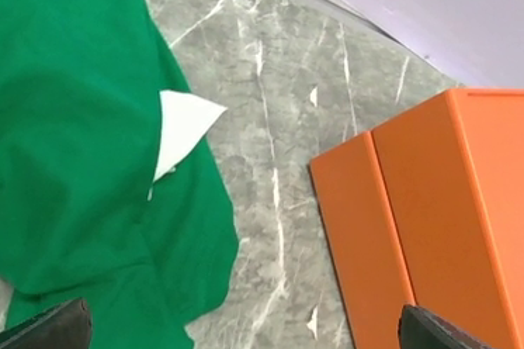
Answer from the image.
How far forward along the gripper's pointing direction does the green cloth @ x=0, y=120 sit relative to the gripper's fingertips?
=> About 148 mm.
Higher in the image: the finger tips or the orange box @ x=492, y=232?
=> The orange box @ x=492, y=232.
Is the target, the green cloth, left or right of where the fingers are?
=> Left.
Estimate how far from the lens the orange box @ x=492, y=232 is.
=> About 337 mm.
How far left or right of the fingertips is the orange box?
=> Right: 144 mm.
